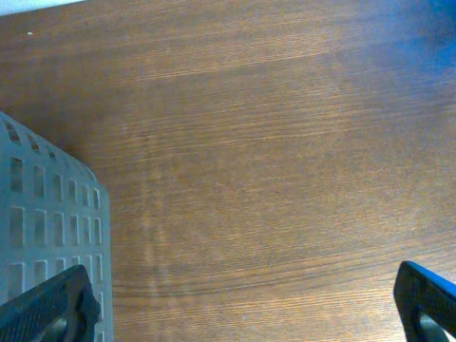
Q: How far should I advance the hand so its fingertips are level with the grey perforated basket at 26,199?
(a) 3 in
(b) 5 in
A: (b) 5 in
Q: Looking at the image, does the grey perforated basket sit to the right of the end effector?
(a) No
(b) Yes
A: (a) No
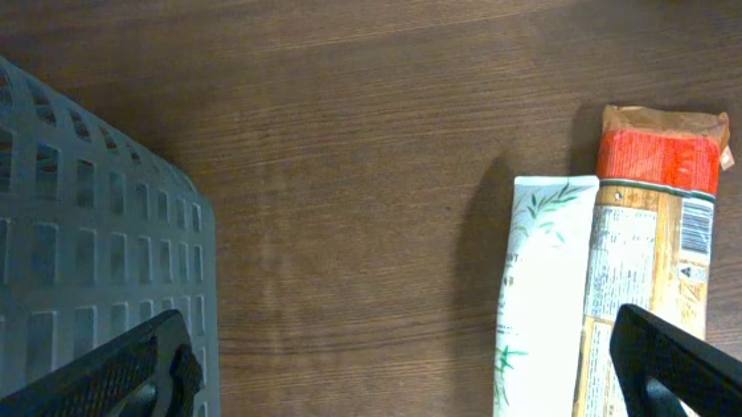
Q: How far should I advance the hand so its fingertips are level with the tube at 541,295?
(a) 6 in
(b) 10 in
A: (a) 6 in
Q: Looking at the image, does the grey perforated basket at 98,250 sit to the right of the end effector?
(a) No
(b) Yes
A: (a) No
